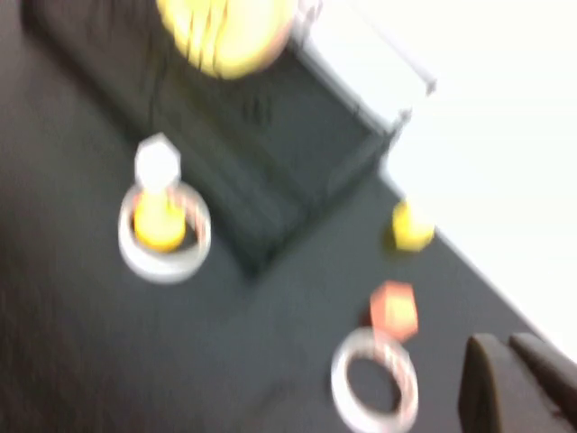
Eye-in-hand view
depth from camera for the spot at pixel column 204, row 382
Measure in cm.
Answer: 50.6 centimetres
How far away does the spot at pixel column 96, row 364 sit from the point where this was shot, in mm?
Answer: 477 millimetres
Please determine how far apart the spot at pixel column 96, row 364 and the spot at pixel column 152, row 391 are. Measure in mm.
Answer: 53 millimetres
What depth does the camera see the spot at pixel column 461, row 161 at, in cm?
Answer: 69.7 centimetres
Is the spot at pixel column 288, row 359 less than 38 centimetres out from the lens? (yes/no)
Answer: no
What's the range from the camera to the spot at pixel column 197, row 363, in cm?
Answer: 51.3 centimetres
